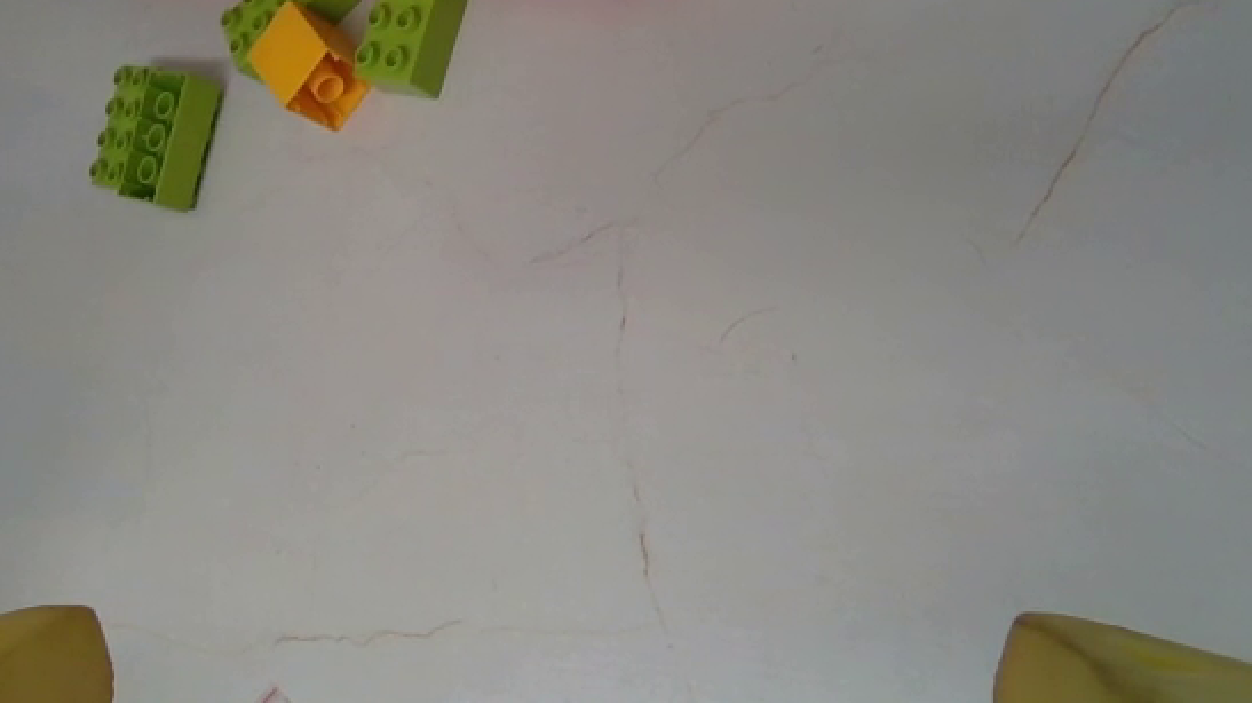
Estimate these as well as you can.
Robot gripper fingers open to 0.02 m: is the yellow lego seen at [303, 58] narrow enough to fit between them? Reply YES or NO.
NO

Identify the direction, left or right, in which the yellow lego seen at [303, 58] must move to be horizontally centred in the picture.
right

